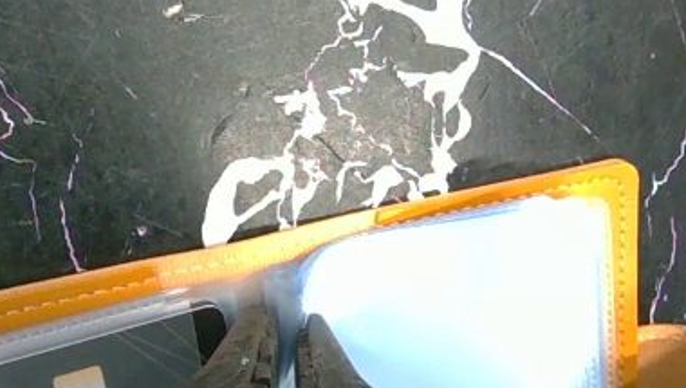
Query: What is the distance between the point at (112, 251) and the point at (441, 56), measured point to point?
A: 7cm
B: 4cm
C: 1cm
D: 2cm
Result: A
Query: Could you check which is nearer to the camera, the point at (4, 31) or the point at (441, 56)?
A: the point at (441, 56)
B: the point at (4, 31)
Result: B
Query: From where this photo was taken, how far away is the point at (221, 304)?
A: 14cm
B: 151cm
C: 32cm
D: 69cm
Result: A
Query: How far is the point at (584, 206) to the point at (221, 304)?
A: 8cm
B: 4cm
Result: A
